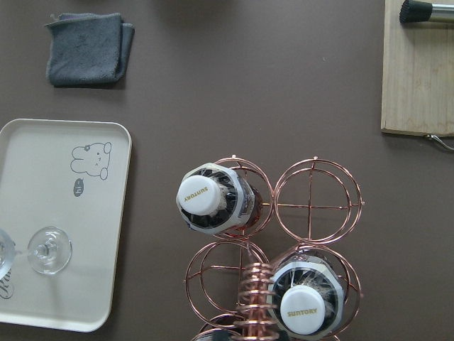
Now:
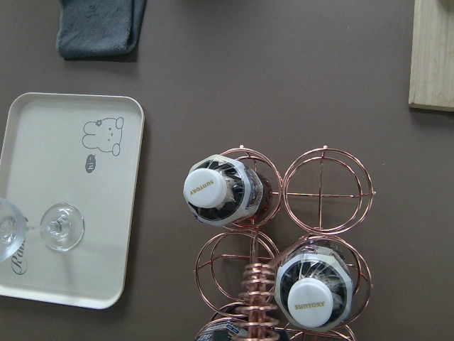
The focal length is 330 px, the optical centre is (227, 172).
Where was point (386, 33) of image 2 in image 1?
[359, 63]
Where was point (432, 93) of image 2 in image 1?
[402, 119]
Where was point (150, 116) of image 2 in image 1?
[137, 141]
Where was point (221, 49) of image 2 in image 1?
[205, 77]
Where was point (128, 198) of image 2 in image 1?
[115, 221]
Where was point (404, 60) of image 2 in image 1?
[376, 88]
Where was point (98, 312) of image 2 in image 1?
[85, 335]
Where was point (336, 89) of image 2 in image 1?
[314, 115]
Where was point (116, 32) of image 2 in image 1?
[105, 61]
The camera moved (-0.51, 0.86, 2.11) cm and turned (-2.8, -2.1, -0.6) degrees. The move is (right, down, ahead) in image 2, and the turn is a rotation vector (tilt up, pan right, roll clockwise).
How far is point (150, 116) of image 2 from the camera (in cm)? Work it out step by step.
Same point in image 1: (137, 141)
Lens distortion: small
With the camera's turn undone = (137, 141) rotated by (2.8, 2.1, 0.6) degrees = (150, 124)
Shift in y = 124 - 116 = 8 px, too small to triangulate
Depth ≈ 49.9 cm
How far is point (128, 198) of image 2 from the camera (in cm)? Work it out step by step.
Same point in image 1: (115, 221)
Lens distortion: small
With the camera's turn undone = (115, 221) rotated by (2.8, 2.1, 0.6) degrees = (129, 203)
Shift in y = 203 - 198 = 5 px, too small to triangulate
Depth ≈ 48.5 cm
